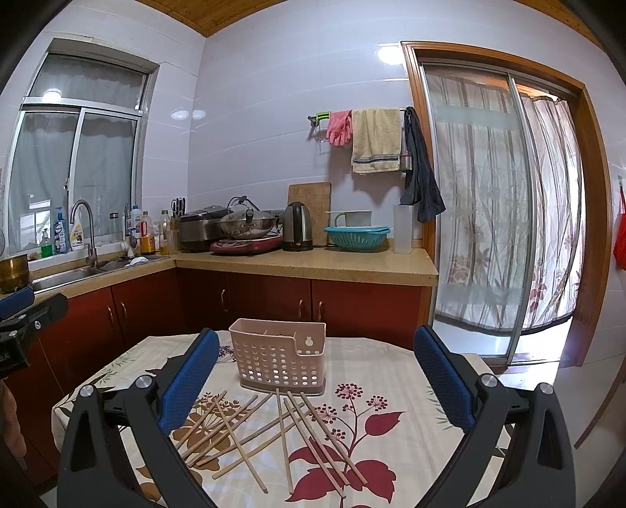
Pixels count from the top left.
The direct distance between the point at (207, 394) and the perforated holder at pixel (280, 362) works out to one hundred eighty-six millimetres.
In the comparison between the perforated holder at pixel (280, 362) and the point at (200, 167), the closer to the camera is the perforated holder at pixel (280, 362).
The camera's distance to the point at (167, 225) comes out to one thousand one hundred seventy-six millimetres.
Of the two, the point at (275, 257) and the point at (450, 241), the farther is the point at (450, 241).
